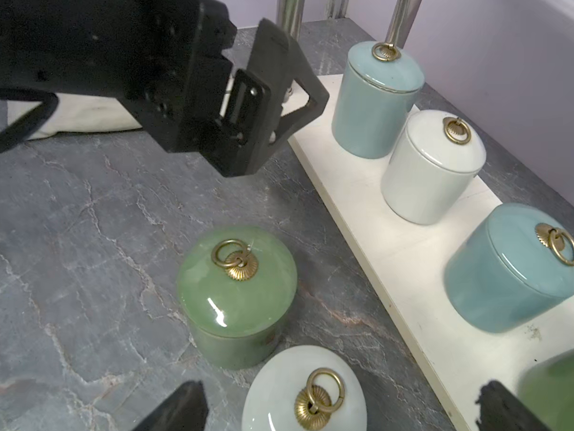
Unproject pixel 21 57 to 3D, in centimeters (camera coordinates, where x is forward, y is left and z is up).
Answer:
(11.3, 8.0, 4.5)

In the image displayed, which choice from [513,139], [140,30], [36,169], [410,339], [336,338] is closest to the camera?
[140,30]

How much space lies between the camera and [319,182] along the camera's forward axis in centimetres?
32.2

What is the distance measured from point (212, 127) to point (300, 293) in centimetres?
20.7

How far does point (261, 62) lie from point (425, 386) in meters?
0.286

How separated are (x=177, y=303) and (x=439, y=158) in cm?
25.4

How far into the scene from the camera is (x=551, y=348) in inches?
9.50

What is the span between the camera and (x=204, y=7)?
120 mm

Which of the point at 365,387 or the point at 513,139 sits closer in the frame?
the point at 365,387

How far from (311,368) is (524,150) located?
1.755ft

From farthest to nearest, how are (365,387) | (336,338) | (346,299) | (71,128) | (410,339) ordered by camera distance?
(71,128)
(346,299)
(336,338)
(365,387)
(410,339)

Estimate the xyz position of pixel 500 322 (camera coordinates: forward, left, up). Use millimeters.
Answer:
(226, -168, -79)

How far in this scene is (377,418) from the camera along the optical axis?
25.9 centimetres

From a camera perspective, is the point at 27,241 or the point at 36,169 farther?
the point at 36,169

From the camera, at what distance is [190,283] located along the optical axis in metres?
0.216

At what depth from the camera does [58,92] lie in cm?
12.7

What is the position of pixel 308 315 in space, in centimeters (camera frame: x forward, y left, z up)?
(30.5, -2.3, -8.9)

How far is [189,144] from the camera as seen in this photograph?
14.6 cm

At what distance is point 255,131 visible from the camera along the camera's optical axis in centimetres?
13.6

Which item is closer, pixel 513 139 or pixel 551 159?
pixel 551 159

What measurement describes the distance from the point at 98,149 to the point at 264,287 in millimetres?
279

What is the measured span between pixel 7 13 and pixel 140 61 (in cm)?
3.7

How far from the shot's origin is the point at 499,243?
206 millimetres
